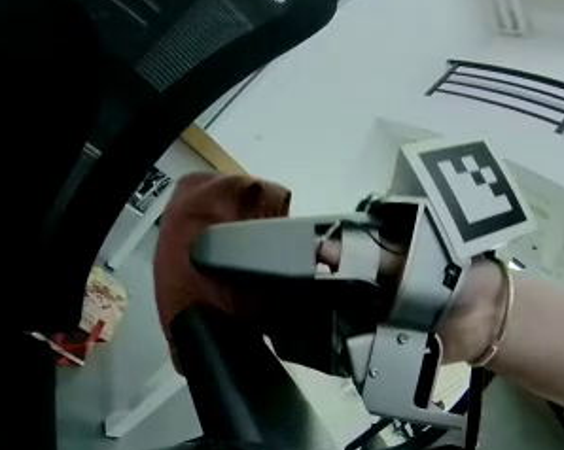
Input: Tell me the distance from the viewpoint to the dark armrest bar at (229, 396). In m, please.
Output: 0.119 m
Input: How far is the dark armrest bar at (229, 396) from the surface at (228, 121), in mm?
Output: 2833 mm
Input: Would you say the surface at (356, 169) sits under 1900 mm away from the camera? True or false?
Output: false
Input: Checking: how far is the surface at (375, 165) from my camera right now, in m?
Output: 3.544 m
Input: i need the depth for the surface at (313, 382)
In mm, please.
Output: 2914 mm
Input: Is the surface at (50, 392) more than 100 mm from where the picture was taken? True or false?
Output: true
